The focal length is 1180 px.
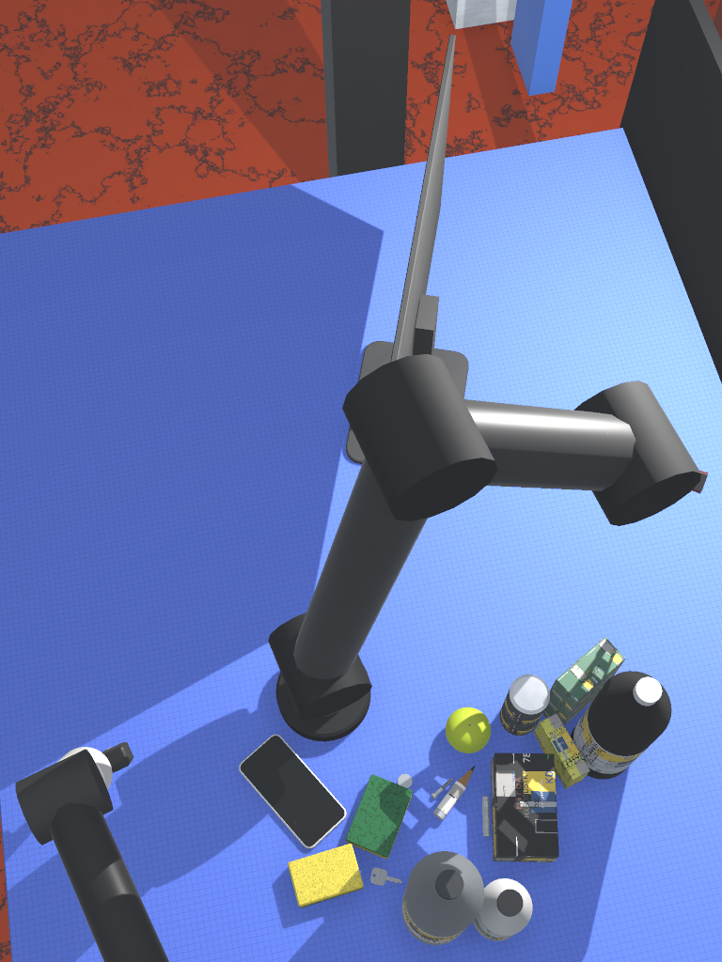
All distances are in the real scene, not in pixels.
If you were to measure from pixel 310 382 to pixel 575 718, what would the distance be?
0.661 meters

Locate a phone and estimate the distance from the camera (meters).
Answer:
(292, 791), 1.602 meters

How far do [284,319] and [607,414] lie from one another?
886 mm

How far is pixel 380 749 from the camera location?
5.359 feet

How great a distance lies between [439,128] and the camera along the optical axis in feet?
4.846

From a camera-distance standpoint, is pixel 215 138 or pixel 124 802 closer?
pixel 124 802

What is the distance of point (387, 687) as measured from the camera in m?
1.670

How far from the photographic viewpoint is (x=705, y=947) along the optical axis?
4.999ft

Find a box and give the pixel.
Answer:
(524, 808)

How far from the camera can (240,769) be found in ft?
5.299

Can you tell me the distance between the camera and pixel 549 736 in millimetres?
1569

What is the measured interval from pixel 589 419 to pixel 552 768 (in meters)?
0.621

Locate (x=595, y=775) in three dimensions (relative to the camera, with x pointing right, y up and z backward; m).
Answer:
(0.319, -0.401, -1.600)

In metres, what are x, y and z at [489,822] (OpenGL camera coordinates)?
(0.173, -0.460, -1.586)

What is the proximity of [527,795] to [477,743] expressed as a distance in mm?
97

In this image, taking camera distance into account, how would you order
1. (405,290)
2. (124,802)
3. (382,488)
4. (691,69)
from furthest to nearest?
(691,69), (124,802), (405,290), (382,488)

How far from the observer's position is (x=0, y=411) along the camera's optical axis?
185.9 centimetres

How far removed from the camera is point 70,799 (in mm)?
1229

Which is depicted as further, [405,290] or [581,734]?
[581,734]
